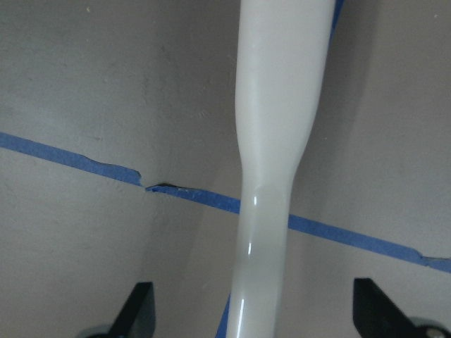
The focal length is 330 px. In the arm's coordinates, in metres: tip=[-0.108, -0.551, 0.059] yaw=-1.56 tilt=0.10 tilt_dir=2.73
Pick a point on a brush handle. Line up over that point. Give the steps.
Brush handle: at (284, 34)
Going straight down, the gripper lands at: (251, 288)
Gap right in the image ≈ 0.015 m
Gap up in the image ≈ 0.117 m
Image right, in the arm's axes = (cos(yaw), sin(yaw)) = (cos(-1.56), sin(-1.56)) = (0.011, -1.000)
Image up, in the arm's axes = (-sin(yaw), cos(yaw)) = (1.000, 0.011)
Move = gap right · image right + gap up · image up = 0.015 · (0.011, -1.000) + 0.117 · (1.000, 0.011) = (0.117, -0.014) m
Goal = tip + move = (-0.108, -0.551) + (0.117, -0.014) = (0.009, -0.565) m
Distance to move = √(0.117² + (-0.014)²) = 0.118 m
Already lined up (within 0.02 m)? 0.118 ≥ 0.02, so no
